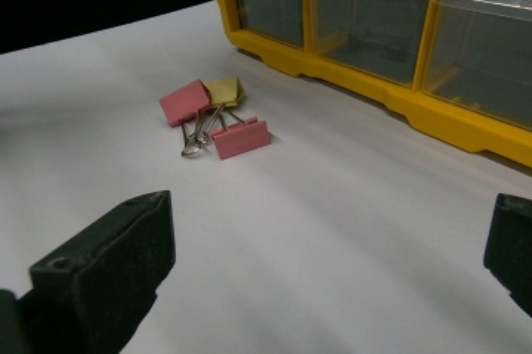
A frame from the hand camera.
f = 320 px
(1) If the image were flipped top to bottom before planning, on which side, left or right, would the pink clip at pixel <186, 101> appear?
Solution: Left
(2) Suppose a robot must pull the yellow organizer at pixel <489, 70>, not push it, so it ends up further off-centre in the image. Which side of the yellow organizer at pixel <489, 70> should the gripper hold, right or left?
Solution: Right
